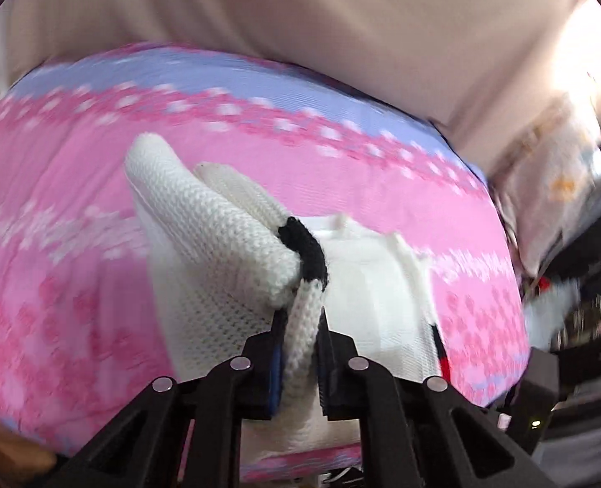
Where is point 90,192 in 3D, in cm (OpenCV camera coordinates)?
(-26.5, -6.7, 24.0)

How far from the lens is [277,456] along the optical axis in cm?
19.4

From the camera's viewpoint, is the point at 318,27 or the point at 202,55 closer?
the point at 318,27

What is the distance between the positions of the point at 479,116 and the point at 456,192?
248mm

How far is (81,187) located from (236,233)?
0.287 meters

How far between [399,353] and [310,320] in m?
0.226

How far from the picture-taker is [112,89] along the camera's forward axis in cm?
32.4

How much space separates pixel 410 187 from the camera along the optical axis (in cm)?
48.3

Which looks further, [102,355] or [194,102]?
[194,102]

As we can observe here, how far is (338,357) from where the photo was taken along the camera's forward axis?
3.19 inches

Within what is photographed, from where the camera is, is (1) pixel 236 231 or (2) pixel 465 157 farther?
(2) pixel 465 157

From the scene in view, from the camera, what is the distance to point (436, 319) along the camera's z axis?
11.93 inches

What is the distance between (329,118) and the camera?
0.488m

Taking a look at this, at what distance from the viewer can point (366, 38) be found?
0.408m

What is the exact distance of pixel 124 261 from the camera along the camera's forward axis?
0.230m

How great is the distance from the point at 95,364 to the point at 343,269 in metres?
0.301

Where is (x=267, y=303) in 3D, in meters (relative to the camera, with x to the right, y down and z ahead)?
(-0.014, 0.026, 0.110)
